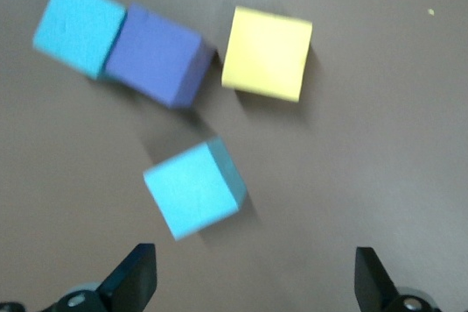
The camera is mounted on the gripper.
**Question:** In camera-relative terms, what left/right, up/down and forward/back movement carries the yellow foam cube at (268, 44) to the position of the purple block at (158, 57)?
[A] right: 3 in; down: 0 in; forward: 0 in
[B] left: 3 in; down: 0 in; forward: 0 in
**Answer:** B

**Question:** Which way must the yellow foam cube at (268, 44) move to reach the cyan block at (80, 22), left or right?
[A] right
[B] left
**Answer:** B

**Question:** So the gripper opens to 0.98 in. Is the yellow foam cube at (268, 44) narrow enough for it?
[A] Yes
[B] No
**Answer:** B

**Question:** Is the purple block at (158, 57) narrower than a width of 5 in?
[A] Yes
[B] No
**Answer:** A

